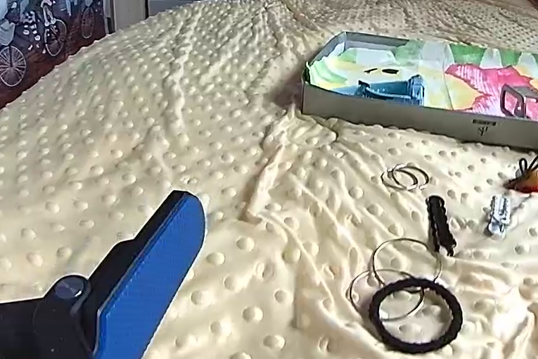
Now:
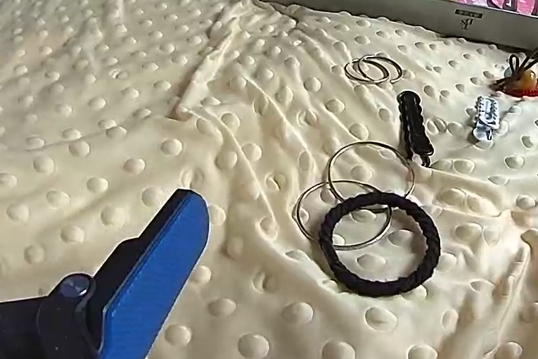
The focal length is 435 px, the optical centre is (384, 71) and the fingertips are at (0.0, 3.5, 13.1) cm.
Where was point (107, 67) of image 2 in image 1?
[178, 174]
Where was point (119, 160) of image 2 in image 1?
[203, 254]
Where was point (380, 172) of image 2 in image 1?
[414, 262]
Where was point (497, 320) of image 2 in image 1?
out of view
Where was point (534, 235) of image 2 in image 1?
out of view
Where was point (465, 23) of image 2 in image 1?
[481, 130]
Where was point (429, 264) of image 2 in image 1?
[454, 329]
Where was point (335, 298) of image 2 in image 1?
[384, 355]
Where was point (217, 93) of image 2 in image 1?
[278, 200]
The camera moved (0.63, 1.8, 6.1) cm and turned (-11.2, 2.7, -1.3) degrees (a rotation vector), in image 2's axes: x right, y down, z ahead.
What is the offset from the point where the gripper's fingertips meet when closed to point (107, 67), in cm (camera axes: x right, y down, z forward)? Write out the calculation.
Match in image 1: (178, 174)
Lens distortion: too large to triangulate
Depth ≈ 23.7 cm
Right of the camera ≈ -17.8 cm
Down from the camera ≈ -0.3 cm
From the fingertips = (right, down, depth) - fingertips = (-17.8, -0.3, 23.7) - (0.0, 3.5, 13.1) = (-17.8, -3.8, 10.6) cm
If I closed now, would that point be between the fingertips? no
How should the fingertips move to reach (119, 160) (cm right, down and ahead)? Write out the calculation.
Match in image 1: (203, 254)
Lens distortion: too large to triangulate
Depth ≈ 18.0 cm
Right of the camera ≈ -12.9 cm
Down from the camera ≈ 4.3 cm
From the fingertips = (right, down, depth) - fingertips = (-12.9, 4.3, 18.0) - (0.0, 3.5, 13.1) = (-12.9, 0.8, 4.9) cm
If I closed now, would that point be between the fingertips? no
